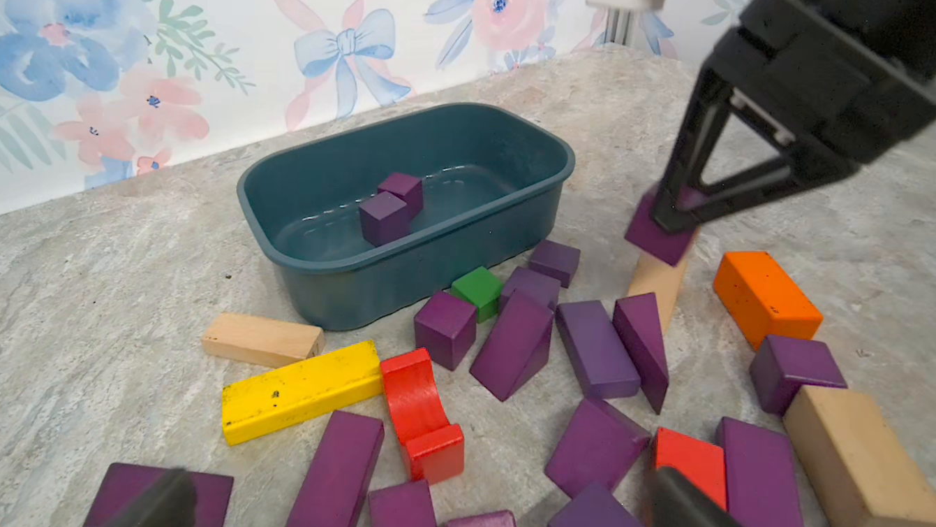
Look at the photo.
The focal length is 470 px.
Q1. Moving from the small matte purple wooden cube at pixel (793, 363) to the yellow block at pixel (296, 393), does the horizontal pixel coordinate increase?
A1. no

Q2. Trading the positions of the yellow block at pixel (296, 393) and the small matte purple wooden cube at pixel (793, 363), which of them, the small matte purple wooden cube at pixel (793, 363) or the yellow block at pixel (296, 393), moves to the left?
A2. the small matte purple wooden cube

